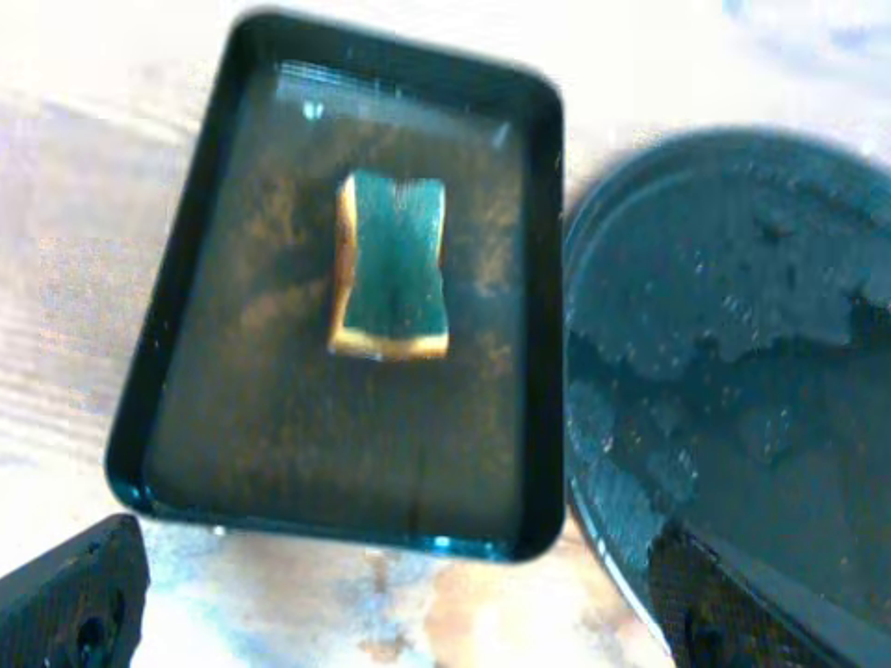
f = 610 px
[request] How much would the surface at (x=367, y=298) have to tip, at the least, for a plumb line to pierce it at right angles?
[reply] 3 degrees
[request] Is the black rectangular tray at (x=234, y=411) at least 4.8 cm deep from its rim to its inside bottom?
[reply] nope
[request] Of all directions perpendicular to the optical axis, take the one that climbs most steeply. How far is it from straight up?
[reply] 63 degrees
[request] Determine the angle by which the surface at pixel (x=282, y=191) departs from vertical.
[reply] 89 degrees
